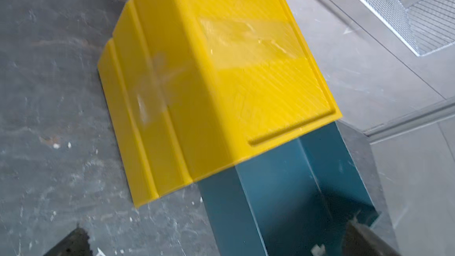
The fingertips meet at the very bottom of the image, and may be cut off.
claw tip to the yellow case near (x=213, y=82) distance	0.132 m.
